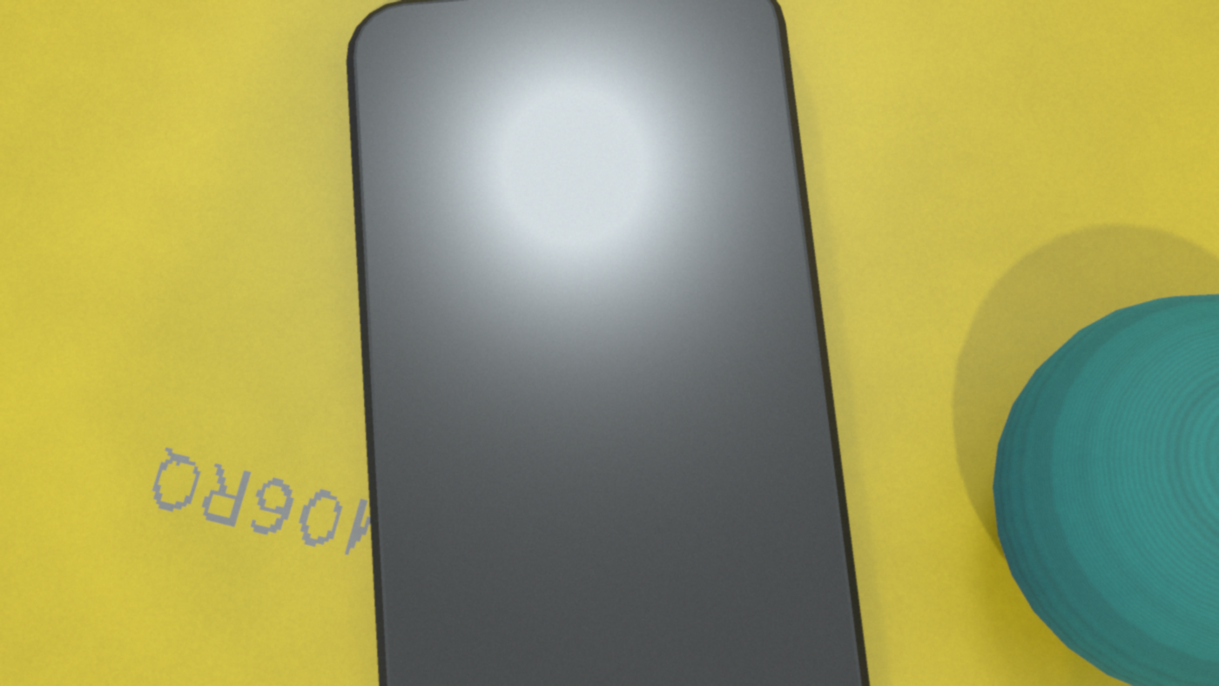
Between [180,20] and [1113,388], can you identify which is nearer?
[1113,388]

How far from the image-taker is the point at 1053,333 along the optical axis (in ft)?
0.862

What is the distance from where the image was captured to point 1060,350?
0.747 ft

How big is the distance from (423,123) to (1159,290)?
12.4cm

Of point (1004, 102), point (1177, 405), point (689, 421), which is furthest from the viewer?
point (1004, 102)

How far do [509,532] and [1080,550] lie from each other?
8.5 centimetres

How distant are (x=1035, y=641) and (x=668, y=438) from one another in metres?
0.065

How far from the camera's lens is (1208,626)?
0.670ft

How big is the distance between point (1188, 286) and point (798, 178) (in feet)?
0.218

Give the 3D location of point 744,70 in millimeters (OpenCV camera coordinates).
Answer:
(22, -45, 266)

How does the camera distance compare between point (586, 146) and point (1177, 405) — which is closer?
point (1177, 405)

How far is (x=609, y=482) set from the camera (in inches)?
9.80

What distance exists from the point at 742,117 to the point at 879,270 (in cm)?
3.4

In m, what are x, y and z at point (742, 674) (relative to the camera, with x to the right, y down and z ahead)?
(0.020, 0.050, 0.242)

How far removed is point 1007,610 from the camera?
9.91 inches

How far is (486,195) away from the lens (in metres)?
0.261

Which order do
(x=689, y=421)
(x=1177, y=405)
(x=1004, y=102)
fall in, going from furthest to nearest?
1. (x=1004, y=102)
2. (x=689, y=421)
3. (x=1177, y=405)

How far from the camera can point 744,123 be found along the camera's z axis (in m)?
0.264

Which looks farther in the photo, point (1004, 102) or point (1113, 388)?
point (1004, 102)

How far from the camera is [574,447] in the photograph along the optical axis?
0.250 m

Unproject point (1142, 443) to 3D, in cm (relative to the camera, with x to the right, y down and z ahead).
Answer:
(6.8, 1.3, 20.5)

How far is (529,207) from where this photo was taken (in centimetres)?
26.0

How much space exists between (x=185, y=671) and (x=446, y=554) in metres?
0.045
